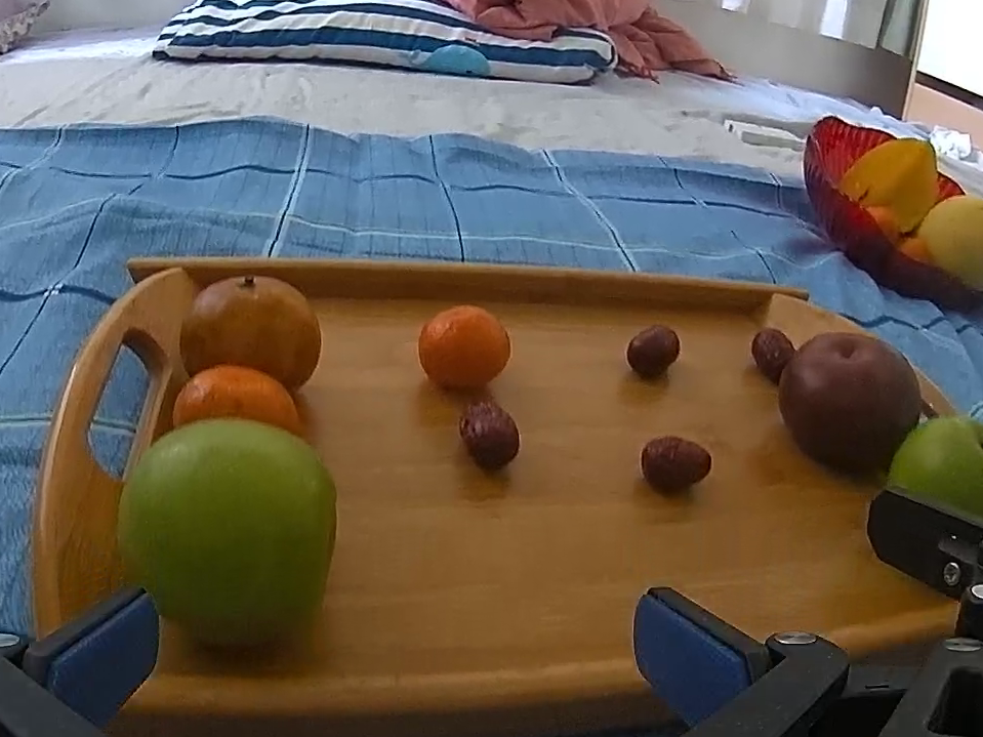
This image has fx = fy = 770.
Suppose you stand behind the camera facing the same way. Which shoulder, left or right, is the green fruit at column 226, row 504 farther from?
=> right
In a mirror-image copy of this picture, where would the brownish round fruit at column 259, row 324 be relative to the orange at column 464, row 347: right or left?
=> right
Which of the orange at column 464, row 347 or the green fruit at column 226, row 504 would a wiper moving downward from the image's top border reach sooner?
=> the orange
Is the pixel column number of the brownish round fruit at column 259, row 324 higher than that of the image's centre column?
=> no
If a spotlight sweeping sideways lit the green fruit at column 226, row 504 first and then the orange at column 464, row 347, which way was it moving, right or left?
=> right
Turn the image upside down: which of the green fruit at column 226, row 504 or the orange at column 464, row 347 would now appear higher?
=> the green fruit
